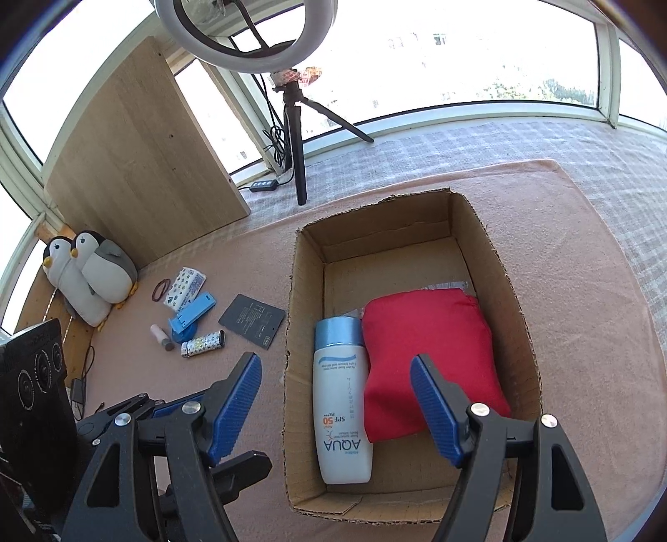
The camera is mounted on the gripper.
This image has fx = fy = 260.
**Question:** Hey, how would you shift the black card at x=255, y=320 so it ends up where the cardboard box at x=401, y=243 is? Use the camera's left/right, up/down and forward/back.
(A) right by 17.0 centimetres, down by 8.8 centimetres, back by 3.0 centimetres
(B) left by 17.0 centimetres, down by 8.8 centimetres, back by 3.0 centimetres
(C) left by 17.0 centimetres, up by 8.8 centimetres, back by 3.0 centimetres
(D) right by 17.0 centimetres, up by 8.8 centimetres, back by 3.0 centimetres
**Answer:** (D) right by 17.0 centimetres, up by 8.8 centimetres, back by 3.0 centimetres

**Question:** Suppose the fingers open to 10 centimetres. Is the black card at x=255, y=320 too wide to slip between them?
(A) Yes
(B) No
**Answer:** (B) No

